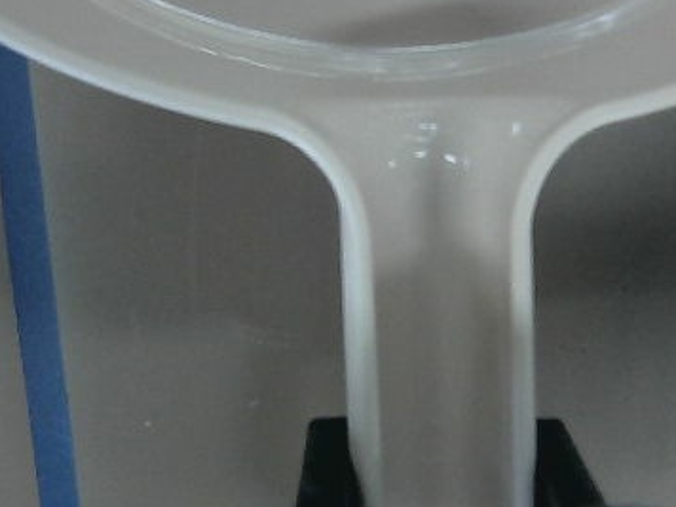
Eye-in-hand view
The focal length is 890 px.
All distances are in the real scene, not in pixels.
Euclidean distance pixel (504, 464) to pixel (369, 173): 5.0 cm
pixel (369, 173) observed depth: 14.0 cm
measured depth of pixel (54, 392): 23.1 cm
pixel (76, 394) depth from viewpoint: 23.1 cm
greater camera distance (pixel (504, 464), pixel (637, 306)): Pixel (637, 306)
